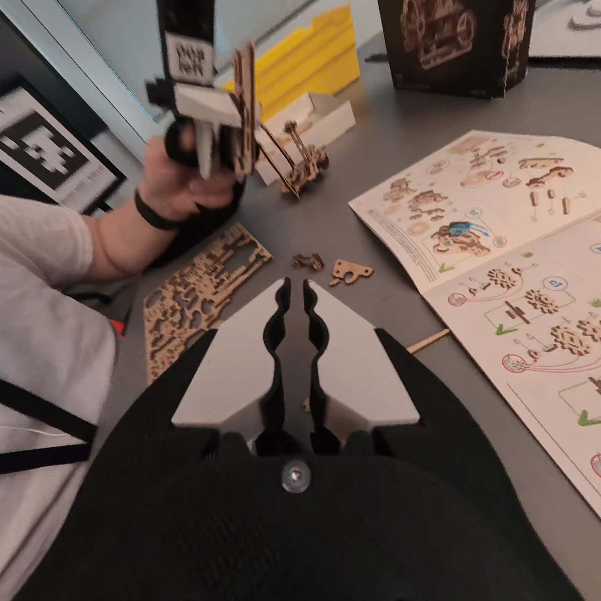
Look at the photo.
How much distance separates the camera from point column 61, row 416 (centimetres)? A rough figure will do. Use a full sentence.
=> The estimated depth of point column 61, row 416 from the camera is 24 cm.
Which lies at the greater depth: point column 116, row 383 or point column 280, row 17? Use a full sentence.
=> When point column 116, row 383 and point column 280, row 17 are compared by camera distance, the farther is point column 280, row 17.
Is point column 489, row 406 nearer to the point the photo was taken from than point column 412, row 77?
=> yes
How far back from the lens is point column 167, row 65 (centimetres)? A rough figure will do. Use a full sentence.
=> From the viewpoint of this photo, point column 167, row 65 is 23 cm away.
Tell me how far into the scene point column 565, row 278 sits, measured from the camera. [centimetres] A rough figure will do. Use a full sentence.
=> Point column 565, row 278 appears at a camera distance of 14 cm.
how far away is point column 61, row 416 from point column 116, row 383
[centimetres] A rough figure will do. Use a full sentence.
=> distance from point column 116, row 383 to point column 61, row 416 is roughly 5 cm
